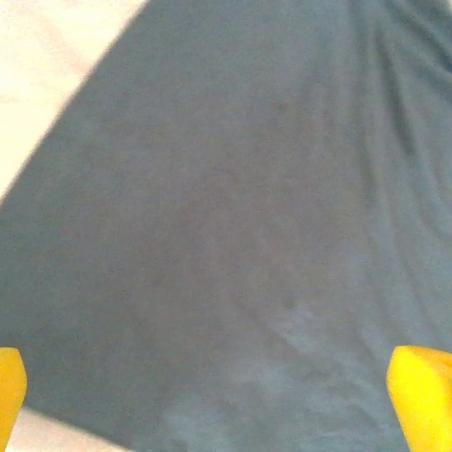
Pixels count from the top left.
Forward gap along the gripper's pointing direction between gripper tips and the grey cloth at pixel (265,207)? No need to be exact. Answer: ~18 cm.
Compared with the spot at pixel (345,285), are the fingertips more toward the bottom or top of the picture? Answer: Bottom.
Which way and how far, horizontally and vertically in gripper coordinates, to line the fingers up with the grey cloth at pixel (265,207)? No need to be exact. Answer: Right: 4 cm / down: 4 cm.
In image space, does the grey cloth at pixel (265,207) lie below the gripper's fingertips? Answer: No.
